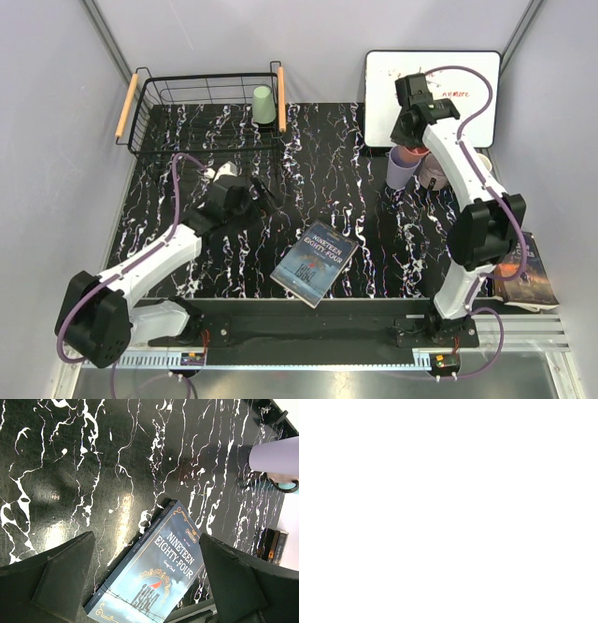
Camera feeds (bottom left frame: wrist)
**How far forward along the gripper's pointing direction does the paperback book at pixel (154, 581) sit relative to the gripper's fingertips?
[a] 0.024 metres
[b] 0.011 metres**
a

